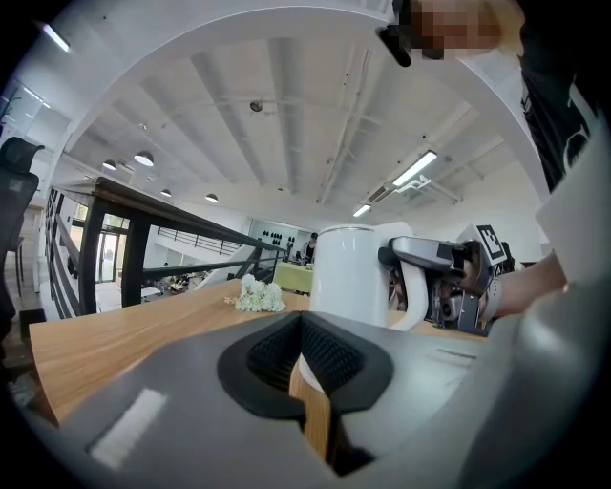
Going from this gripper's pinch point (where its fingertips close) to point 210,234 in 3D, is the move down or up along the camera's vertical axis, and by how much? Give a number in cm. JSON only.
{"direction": "up", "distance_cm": 9.5}

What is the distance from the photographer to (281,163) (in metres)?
4.377

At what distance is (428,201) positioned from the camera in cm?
348.3

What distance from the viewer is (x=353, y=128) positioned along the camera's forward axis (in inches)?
89.79

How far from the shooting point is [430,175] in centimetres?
246.0

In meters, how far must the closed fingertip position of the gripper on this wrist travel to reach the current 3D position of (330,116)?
3.531

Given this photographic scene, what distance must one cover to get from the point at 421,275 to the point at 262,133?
457.4cm

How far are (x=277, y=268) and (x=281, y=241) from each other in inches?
188.73

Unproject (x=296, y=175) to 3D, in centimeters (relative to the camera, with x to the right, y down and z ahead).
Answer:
(-24.8, -256.1, 519.8)

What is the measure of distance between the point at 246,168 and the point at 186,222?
590.4 centimetres

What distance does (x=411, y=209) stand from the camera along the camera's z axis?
4345 millimetres

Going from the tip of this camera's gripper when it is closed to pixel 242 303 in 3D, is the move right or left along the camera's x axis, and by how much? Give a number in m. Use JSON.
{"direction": "left", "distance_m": 0.199}

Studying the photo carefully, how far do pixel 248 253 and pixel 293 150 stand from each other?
13.605 feet

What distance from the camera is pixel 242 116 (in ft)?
9.116

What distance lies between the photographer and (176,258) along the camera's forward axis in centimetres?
647.3

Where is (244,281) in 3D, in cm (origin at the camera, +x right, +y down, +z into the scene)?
(-18.7, 12.6, 43.7)

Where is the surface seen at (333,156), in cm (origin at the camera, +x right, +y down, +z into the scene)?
(79.4, -222.9, 335.8)

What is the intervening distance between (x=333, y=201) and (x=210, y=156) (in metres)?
5.472

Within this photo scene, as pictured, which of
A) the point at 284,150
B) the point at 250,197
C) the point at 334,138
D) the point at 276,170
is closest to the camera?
the point at 334,138

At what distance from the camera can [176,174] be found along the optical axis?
5.468 meters

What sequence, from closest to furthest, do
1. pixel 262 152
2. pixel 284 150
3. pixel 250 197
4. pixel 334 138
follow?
pixel 334 138 → pixel 284 150 → pixel 262 152 → pixel 250 197

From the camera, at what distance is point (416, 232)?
3977mm

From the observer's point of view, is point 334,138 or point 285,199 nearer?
point 334,138

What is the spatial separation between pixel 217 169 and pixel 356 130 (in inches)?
217.95

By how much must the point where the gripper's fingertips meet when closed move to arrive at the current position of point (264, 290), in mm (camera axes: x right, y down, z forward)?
(-134, 107, 345)

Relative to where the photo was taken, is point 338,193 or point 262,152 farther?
point 338,193

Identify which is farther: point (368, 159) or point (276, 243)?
point (276, 243)
